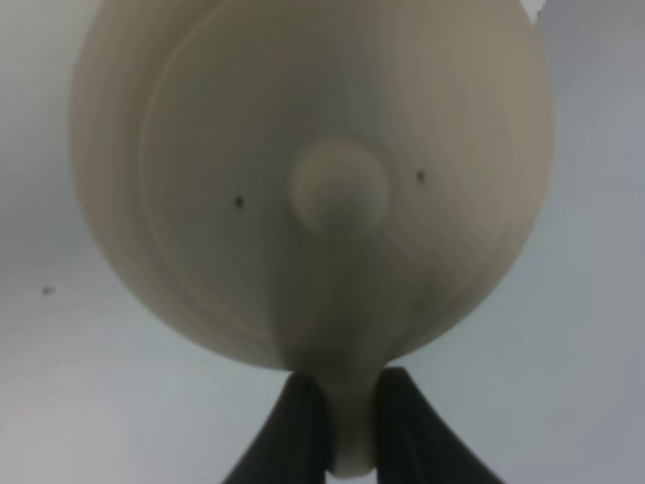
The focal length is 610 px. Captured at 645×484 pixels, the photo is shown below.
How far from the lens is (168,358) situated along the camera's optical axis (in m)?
0.278

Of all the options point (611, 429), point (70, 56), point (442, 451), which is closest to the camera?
point (442, 451)

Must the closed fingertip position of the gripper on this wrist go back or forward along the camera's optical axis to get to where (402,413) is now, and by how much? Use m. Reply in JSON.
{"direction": "back", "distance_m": 0.024}

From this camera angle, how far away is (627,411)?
12.03 inches

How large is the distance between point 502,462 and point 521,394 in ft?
0.160

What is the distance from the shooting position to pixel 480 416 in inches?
13.05

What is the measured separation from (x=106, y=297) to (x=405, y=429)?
0.577ft

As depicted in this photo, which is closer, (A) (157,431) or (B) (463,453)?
(B) (463,453)

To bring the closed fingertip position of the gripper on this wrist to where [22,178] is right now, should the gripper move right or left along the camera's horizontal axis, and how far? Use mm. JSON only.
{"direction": "left", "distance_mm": 93}

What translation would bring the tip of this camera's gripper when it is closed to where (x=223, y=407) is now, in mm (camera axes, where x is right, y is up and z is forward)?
(-51, -48, 172)

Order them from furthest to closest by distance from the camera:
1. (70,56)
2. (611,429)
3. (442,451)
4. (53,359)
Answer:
(611,429) → (53,359) → (70,56) → (442,451)

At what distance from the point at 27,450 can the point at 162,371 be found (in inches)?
2.57

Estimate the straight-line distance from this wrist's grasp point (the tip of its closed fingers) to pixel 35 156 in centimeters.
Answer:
12.2

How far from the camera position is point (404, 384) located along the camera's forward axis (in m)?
0.108

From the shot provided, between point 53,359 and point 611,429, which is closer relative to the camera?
point 53,359

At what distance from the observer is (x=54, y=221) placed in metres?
0.202

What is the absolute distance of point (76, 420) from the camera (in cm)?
27.9

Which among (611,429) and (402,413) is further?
(611,429)

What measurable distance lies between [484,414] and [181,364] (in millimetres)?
162

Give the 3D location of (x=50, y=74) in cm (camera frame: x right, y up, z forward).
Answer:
(-7.5, 4.6, 17.0)

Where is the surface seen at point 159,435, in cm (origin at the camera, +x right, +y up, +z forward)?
(-8.0, -9.3, 30.1)

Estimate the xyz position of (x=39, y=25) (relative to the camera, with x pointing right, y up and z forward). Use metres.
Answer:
(-0.074, 0.056, 0.160)

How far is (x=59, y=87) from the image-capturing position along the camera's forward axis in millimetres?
174

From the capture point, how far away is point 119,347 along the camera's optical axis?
262mm

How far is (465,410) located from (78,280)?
212 millimetres

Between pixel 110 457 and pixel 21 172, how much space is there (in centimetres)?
17.3

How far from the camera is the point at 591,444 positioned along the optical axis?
320 millimetres
